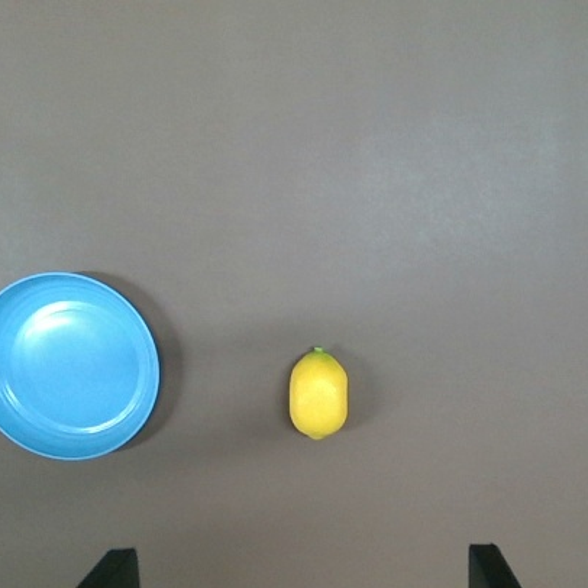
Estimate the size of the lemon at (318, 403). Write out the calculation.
True size: about 9.1 cm
Edge pixels: (318, 348), (318, 439)
Size in pixels = 439 - 348 = 91 px
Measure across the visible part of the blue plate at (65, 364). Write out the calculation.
True size: about 19.8 cm
Edge pixels: (64, 273), (64, 459)
Size in pixels = 459 - 273 = 186 px
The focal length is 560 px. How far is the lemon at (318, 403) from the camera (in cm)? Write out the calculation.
Distance from the camera = focal length * true size / size in pixels = 560 * 9.1 / 91 = 56.0 cm
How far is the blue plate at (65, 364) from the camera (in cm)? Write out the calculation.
Distance from the camera = focal length * true size / size in pixels = 560 * 19.8 / 186 = 59.6 cm
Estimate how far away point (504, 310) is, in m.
0.58
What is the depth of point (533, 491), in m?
0.62
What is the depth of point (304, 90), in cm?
55.0
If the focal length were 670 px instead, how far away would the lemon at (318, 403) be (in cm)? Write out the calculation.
Distance from the camera = focal length * true size / size in pixels = 670 * 9.1 / 91 = 67.0 cm
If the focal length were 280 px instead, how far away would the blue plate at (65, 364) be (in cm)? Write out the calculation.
Distance from the camera = focal length * true size / size in pixels = 280 * 19.8 / 186 = 29.8 cm
